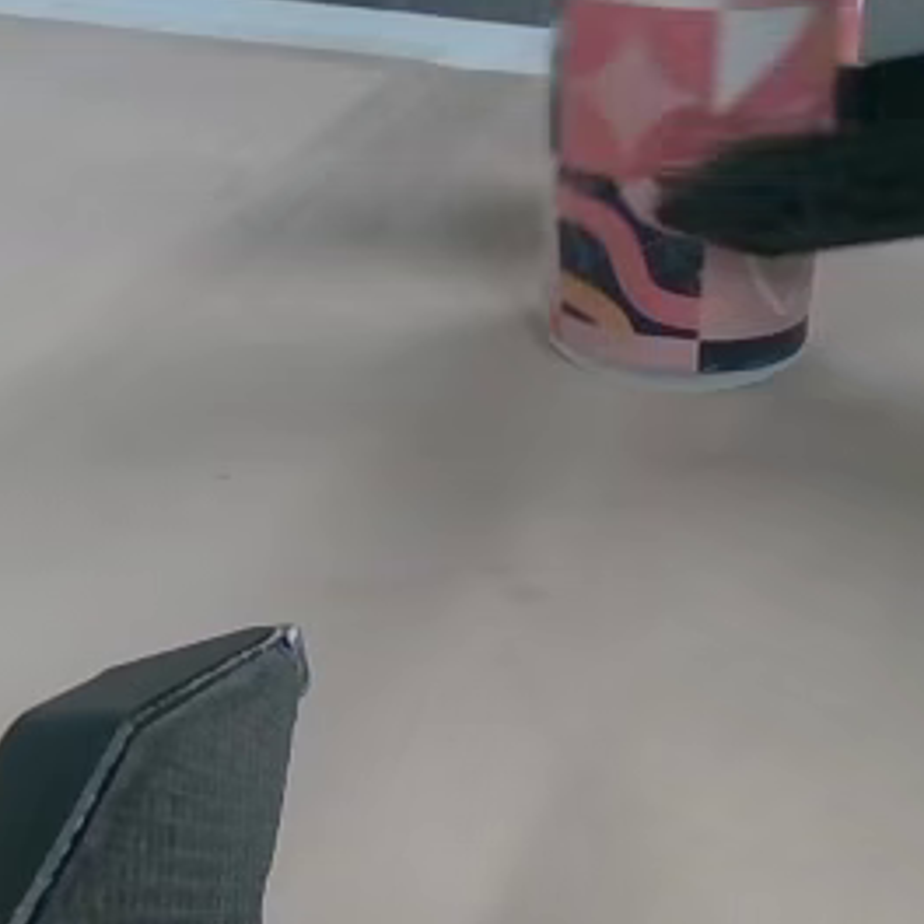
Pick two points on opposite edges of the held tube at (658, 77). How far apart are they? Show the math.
Actual size ~ 6.7 cm
Edges: (554, 76), (838, 81)
Size in pixels = sqrt((838 - 554)**2 + (81 - 76)**2) = 284 px
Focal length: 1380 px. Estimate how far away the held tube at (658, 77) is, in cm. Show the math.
Depth = focal length * actual size / size in pixels = 1380 * 6.7 / 284 = 32.6 cm
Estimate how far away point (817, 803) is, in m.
0.24
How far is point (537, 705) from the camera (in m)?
0.26
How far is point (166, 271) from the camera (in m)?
0.40
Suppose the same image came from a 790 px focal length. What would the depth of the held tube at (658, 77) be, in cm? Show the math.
Depth = focal length * actual size / size in pixels = 790 * 6.7 / 284 = 18.6 cm
